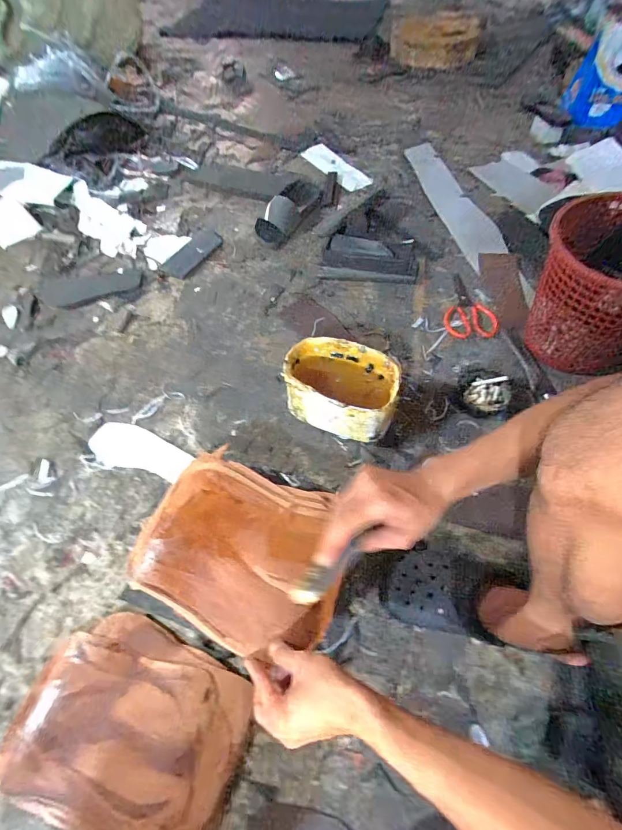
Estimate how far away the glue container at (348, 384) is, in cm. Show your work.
Edges: (282, 378), (401, 378)
Real size ≈ 21.5 cm
Apparent size = 401 - 282 = 119 px
Focal length ≈ 370 px
Depth = focal length * real size / apparent size = 370 * 21.5 / 119 = 66.8 cm
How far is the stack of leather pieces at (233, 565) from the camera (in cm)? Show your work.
Edges: (141, 525), (335, 607)
Real size ≈ 28.4 cm
Apparent size = sqrt((335 - 141)^2 + (607 - 525)^2) = 211 px
Depth = focal length * real size / apparent size = 370 * 28.4 / 211 = 49.8 cm
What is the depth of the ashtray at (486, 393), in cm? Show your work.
Edges: (454, 397), (512, 396)
Real size ≈ 11.3 cm
Apparent size = sqrt((512 - 454)^2 + (397 - 396)^2) = 58 px
Depth = focal length * real size / apparent size = 370 * 11.3 / 58 = 72.1 cm
